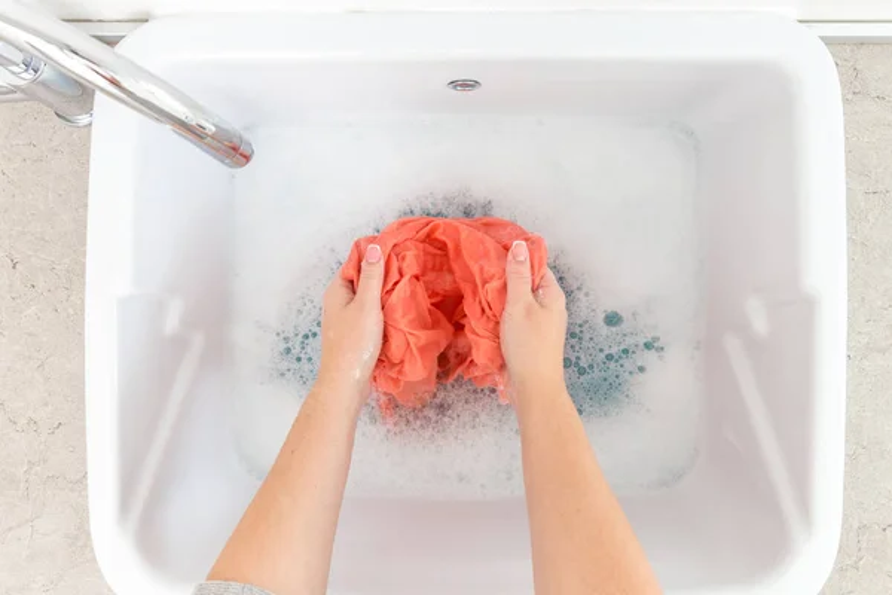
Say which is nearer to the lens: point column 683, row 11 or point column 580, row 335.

point column 683, row 11

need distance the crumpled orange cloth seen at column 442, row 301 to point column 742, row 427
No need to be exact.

about 0.30m

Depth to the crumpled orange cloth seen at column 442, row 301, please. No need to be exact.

about 1.09m

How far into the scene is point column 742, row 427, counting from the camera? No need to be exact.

about 1.08m

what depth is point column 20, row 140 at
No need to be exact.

about 1.13m

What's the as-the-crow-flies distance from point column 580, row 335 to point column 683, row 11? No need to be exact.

about 0.33m

